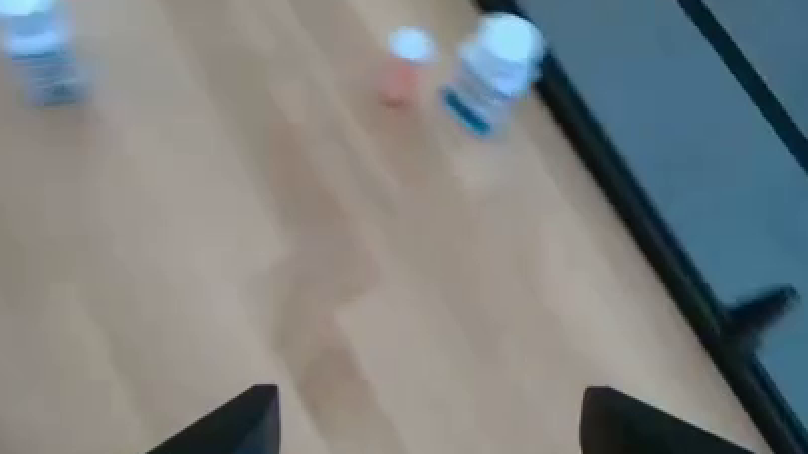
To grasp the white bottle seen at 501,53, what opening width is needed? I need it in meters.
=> 0.056
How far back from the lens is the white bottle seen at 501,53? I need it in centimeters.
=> 44.3
